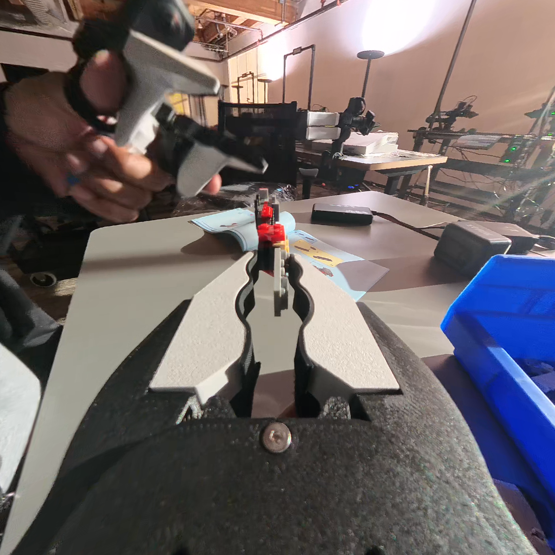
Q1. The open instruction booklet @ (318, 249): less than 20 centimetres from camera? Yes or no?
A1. no

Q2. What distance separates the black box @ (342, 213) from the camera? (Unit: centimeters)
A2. 49.9

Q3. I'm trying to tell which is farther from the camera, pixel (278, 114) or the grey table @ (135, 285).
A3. pixel (278, 114)

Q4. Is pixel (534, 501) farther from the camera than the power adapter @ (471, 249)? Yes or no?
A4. no

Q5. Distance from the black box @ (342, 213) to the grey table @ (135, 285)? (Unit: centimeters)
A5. 40.6

